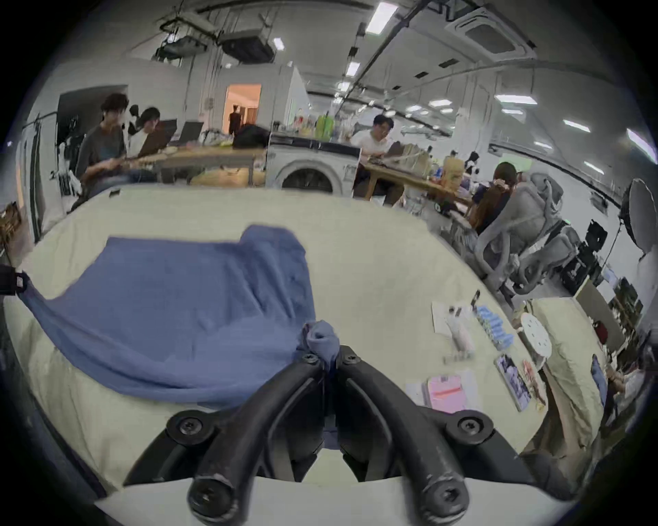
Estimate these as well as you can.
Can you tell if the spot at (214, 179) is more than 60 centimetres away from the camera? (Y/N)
Y
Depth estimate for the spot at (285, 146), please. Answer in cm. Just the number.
104.7
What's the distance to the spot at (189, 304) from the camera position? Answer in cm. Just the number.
28.4
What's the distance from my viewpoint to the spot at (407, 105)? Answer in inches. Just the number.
220.8
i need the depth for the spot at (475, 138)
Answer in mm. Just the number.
3999
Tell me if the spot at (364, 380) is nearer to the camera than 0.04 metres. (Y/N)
N
